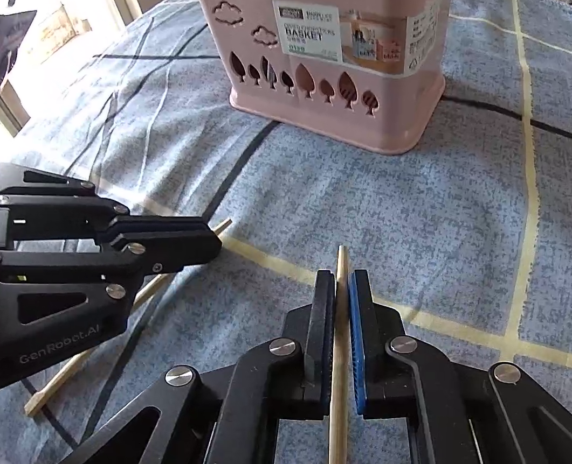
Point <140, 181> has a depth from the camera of 0.215 meters.
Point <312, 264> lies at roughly 0.160 meters from the camera.
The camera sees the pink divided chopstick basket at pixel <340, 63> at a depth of 0.154 meters.
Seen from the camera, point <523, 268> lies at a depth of 0.131 meters.
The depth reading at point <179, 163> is 0.211 meters.
